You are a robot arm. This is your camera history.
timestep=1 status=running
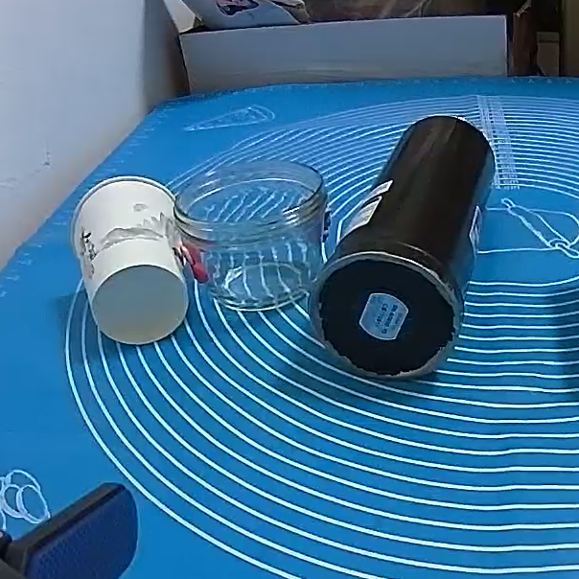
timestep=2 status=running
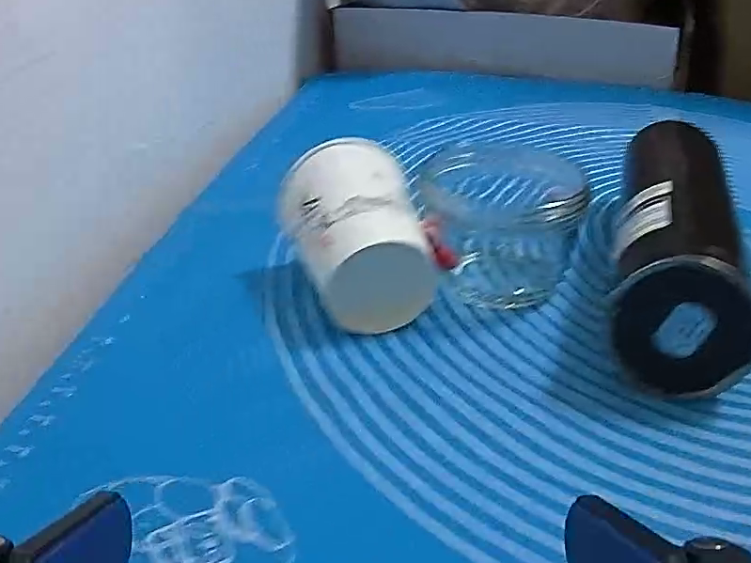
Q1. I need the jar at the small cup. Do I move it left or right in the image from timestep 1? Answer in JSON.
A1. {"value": "left"}

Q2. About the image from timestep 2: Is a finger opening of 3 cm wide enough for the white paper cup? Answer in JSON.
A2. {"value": false}

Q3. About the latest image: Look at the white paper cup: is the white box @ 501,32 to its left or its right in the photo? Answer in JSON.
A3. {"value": "right"}

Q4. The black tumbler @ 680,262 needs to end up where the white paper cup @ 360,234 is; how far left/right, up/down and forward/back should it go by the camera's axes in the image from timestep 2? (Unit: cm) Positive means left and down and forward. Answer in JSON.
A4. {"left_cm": 12.3, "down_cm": -1.6, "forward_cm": 5.6}

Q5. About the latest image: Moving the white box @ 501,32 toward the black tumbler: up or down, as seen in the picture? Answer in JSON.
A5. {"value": "down"}

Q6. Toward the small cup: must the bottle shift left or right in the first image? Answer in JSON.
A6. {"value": "left"}

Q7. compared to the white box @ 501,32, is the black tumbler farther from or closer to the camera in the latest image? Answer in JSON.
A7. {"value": "closer"}

